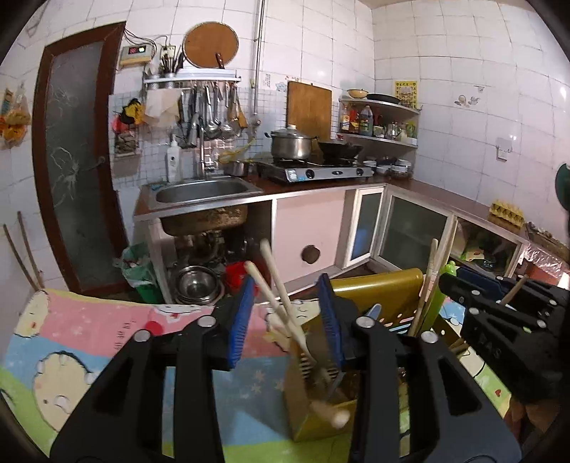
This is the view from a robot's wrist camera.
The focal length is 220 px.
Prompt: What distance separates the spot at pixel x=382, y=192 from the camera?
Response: Maybe 1.449m.

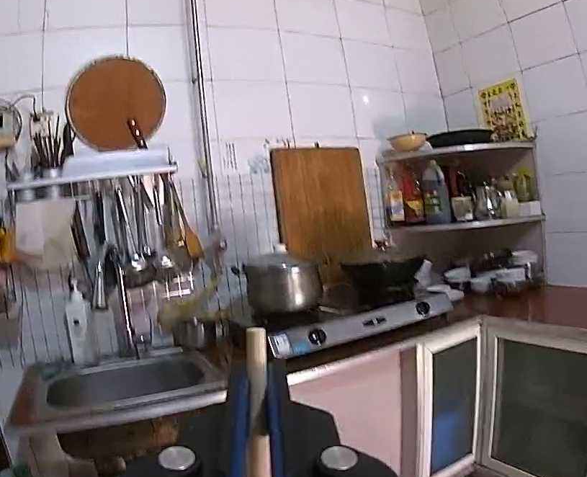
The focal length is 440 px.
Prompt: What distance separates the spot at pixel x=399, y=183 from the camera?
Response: Maybe 1.985m.

